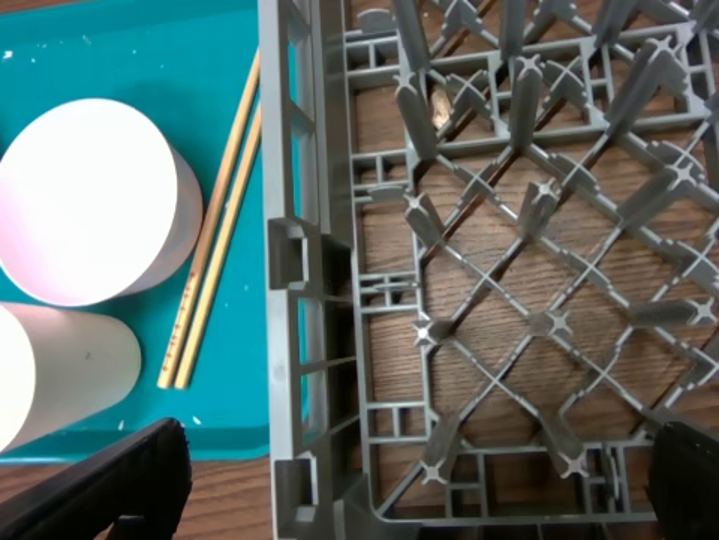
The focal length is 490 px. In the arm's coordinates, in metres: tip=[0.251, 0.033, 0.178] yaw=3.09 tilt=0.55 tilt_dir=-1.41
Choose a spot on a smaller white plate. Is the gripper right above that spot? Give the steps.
Smaller white plate: pixel (86, 203)
Going straight down, the gripper lands at: (460, 364)
Offset right in the image ≈ -0.230 m
Offset up in the image ≈ 0.095 m
Image right, in the arm's axes = (cos(yaw), sin(yaw)) = (cos(3.09), sin(3.09)) = (-0.999, 0.052)
Image up, in the arm's axes = (-sin(yaw), cos(yaw)) = (-0.052, -0.999)
Move = offset right · image right + offset up · image up = -0.230 · (-0.999, 0.052) + 0.095 · (-0.052, -0.999) = (0.225, -0.107) m
Goal = tip + move = (0.251, 0.033) + (0.225, -0.107) = (0.476, -0.074) m
Distance to move = √(0.225² + (-0.107)²) = 0.249 m
Lined up (within 0.02 m)? 0.249 ≥ 0.02, so no
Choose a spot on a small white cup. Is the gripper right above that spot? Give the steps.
Small white cup: pixel (18, 377)
Going straight down, the gripper lands at: (460, 364)
Offset right in the image ≈ -0.200 m
Offset up in the image ≈ -0.002 m
Image right, in the arm's axes = (cos(yaw), sin(yaw)) = (cos(3.09), sin(3.09)) = (-0.999, 0.052)
Image up, in the arm's axes = (-sin(yaw), cos(yaw)) = (-0.052, -0.999)
Move = offset right · image right + offset up · image up = -0.200 · (-0.999, 0.052) + (-0.002) · (-0.052, -0.999) = (0.200, -0.008) m
Goal = tip + move = (0.251, 0.033) + (0.200, -0.008) = (0.451, 0.025) m
Distance to move = √(0.200² + (-0.008)²) = 0.200 m
Lined up (within 0.02 m)? 0.200 ≥ 0.02, so no
